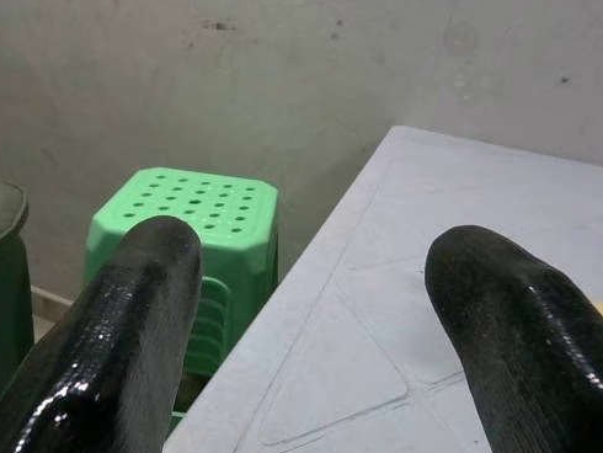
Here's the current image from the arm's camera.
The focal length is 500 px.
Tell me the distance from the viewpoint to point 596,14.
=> 83.1 cm
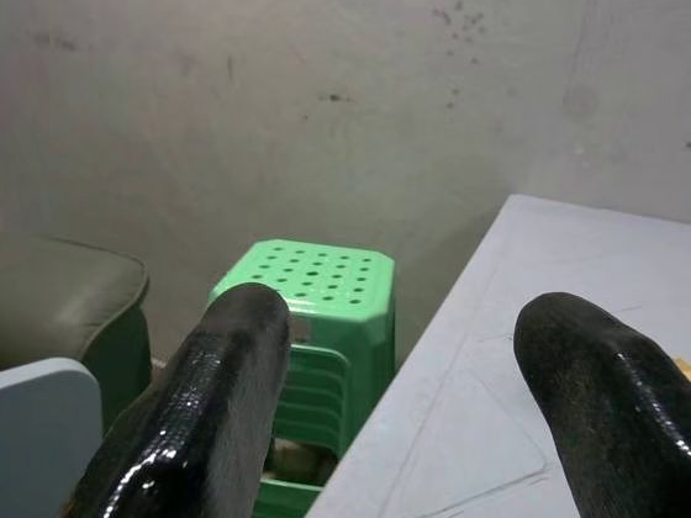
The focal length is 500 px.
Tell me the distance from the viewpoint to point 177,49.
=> 100.4 cm
